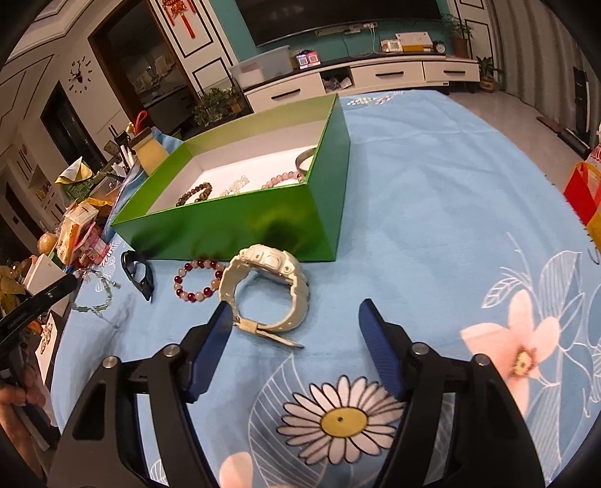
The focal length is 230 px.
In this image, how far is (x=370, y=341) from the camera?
100 millimetres

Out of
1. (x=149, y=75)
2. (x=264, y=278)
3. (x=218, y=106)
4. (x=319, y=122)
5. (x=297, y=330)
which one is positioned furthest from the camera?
(x=149, y=75)

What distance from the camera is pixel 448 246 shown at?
5.87 inches

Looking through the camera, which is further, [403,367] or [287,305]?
[287,305]

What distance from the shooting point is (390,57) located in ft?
3.954

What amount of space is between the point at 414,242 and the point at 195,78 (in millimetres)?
2349

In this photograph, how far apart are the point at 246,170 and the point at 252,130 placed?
63mm

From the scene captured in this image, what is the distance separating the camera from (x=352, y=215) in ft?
0.662

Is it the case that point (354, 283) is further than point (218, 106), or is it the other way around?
point (218, 106)

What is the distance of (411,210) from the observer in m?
0.183

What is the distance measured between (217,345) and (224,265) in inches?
5.12

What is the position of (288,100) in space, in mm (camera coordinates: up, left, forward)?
(1132, 66, 1566)

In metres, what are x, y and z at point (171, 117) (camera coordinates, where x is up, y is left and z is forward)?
(1.886, 1.869, 2.678)

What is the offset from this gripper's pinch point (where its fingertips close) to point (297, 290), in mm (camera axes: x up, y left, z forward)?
(8, 1, 12)

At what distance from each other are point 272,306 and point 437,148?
25.9 centimetres

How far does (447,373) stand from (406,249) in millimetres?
113

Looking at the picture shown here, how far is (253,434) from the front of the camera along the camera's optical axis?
0.355 ft

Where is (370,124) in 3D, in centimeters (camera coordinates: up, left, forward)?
(18.6, -11.4, 31.4)

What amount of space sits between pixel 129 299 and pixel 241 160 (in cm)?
27.4

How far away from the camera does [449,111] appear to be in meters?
0.284

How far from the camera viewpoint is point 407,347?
0.074 meters

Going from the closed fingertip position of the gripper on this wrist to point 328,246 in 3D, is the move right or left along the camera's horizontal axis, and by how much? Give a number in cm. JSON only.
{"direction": "right", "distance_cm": 2.1}

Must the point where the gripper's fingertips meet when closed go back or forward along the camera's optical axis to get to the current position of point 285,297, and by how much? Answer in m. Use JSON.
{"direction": "forward", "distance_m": 0.042}

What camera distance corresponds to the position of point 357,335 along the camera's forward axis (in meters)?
0.135

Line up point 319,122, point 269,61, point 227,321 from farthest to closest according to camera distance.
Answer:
point 269,61, point 319,122, point 227,321

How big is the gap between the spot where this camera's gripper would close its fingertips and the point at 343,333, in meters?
0.037

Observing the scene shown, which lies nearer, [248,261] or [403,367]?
[403,367]
